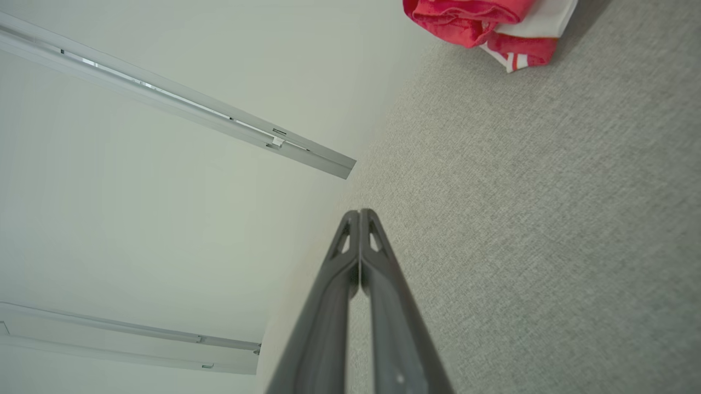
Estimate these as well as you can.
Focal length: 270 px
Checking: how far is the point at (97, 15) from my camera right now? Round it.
54 centimeters

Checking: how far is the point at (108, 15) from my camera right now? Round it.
54 centimeters

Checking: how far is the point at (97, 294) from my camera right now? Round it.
100 centimeters

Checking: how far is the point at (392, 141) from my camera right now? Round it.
33 centimeters

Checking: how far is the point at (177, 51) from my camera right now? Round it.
59 centimeters

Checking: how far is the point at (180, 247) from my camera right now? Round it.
91 centimeters

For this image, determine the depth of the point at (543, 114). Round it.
16 centimeters

